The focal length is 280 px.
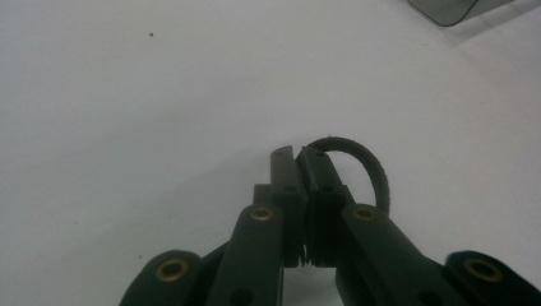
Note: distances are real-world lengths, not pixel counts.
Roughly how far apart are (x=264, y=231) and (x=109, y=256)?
0.253ft

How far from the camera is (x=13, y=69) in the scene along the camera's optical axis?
0.480ft

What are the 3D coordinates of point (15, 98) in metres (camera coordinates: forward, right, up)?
(0.137, -0.127, 0.027)

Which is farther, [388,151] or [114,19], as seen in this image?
[114,19]

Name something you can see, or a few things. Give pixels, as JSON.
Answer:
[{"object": "ring", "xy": [373, 167]}]

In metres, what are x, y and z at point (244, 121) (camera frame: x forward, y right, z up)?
(0.151, -0.014, 0.017)

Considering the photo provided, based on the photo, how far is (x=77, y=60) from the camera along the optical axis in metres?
0.157

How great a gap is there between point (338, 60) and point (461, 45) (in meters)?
0.119

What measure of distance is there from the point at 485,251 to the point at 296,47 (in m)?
0.160

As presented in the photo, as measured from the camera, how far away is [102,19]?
17.9 centimetres

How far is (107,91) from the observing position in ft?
0.486

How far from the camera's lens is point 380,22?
0.228 meters

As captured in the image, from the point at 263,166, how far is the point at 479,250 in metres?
0.111

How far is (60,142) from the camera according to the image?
0.420 feet

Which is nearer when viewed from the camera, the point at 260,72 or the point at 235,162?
the point at 235,162

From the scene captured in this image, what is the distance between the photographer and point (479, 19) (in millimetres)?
256

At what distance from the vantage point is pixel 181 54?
0.172 metres

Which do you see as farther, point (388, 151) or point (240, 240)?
point (388, 151)
